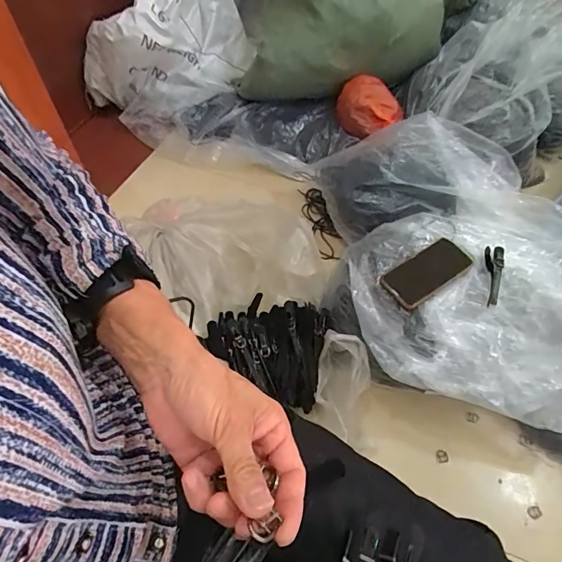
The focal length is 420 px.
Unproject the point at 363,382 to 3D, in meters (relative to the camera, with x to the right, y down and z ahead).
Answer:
(0.139, 0.169, 0.702)

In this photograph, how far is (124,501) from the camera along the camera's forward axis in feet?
0.918

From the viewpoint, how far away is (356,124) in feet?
3.471

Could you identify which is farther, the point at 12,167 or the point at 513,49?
the point at 513,49

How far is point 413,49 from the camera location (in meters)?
1.081

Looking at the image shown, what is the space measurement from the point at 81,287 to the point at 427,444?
0.672 meters

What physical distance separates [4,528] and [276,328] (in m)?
0.606

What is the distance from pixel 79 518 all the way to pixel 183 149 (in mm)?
1034

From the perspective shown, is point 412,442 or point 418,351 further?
point 412,442

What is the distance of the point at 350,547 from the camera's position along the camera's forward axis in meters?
0.321

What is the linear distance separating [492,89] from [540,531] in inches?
40.71

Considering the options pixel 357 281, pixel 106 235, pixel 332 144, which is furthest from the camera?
pixel 332 144

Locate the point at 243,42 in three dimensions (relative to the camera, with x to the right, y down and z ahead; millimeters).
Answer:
(-103, -667, 1209)

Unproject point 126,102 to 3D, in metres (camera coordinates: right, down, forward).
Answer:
(-0.430, -0.500, 1.212)

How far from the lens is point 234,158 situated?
3.686 ft

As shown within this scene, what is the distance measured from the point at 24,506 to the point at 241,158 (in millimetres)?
1027

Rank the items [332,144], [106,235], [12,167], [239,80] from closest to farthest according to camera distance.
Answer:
[12,167] → [106,235] → [332,144] → [239,80]

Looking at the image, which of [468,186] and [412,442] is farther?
[468,186]

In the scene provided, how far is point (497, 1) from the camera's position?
1.318m

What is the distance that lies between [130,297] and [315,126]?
0.922 metres

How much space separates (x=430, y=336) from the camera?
2.187ft

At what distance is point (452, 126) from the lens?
968 millimetres

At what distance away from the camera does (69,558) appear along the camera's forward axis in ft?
0.798
